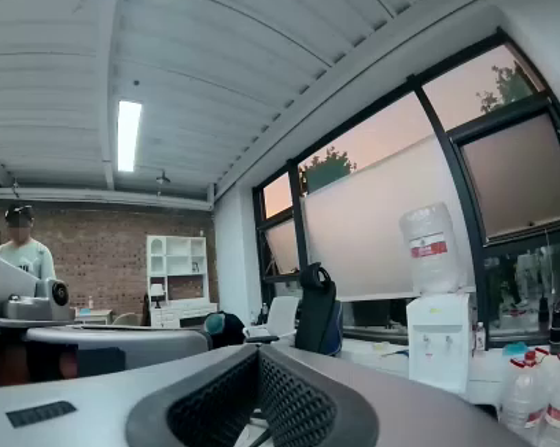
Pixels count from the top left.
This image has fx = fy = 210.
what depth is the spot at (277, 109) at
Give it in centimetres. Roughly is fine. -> 232 cm
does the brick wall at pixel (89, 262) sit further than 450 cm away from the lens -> no
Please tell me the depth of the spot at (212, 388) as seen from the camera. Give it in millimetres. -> 61 mm
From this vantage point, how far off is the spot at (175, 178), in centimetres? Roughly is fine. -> 339 cm
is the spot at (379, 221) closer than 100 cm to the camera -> no
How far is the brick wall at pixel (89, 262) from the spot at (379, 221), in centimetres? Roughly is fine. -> 411 cm
